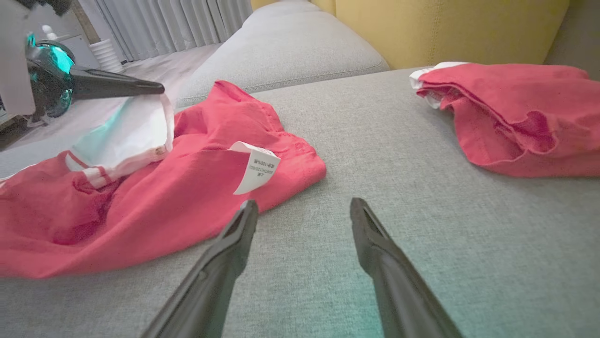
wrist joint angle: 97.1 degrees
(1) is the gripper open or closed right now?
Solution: it's open, with a clear gap between its two fingers.
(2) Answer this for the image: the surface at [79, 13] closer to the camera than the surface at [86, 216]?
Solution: Nope.
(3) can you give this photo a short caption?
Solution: a robot gripper reaches over a grey sofa with red and white clothes lying on it.
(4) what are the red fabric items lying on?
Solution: a grey fabric sofa seat
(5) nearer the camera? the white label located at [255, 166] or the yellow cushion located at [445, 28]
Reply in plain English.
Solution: The white label, I think.
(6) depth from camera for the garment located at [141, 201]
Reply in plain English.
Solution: Estimated at 0.150 meters.
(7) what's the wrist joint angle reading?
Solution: the wrist joint is at 97.1 degrees.
